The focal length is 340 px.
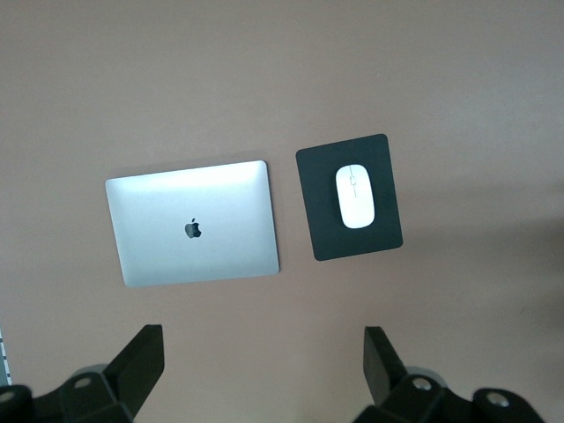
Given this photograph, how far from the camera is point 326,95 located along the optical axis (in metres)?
0.597

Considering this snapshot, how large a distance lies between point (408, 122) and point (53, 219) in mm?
693

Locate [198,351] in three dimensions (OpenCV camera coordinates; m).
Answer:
(-0.173, 0.273, 0.684)

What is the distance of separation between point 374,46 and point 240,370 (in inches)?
25.90

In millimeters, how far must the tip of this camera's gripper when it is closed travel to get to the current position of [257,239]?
472

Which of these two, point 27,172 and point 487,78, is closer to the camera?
point 487,78

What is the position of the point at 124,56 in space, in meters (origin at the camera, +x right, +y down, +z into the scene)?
(-0.287, -0.284, 0.607)

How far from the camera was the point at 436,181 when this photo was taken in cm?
60.9

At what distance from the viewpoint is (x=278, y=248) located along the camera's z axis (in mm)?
643

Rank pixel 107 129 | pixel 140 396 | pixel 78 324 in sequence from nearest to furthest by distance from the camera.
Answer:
pixel 140 396
pixel 107 129
pixel 78 324

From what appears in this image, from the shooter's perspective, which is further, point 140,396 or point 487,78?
point 487,78

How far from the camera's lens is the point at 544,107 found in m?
0.580

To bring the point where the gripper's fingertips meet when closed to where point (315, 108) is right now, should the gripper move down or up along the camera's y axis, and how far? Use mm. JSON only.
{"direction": "up", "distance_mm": 250}

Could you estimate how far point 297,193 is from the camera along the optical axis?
62.6 cm

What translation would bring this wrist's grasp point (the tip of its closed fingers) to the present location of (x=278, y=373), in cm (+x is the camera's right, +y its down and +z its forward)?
(-0.1, 25.4, 51.7)

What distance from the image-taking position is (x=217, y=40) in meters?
0.594

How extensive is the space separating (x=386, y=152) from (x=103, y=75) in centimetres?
52.9

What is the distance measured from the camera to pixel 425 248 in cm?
62.8

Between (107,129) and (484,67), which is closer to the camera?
(484,67)

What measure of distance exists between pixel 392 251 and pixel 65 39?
0.707m

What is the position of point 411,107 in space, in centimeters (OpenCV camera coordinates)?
(22.0, -18.7, 59.2)

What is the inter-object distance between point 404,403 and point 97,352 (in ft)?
2.523

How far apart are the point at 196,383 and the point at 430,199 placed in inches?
23.03

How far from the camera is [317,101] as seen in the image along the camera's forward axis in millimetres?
600

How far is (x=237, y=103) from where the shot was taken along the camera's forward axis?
0.608 metres

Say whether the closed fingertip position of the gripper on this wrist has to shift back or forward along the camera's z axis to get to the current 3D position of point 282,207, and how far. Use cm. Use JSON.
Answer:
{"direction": "forward", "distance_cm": 46.7}

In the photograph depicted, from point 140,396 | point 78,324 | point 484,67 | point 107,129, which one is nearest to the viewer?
point 140,396
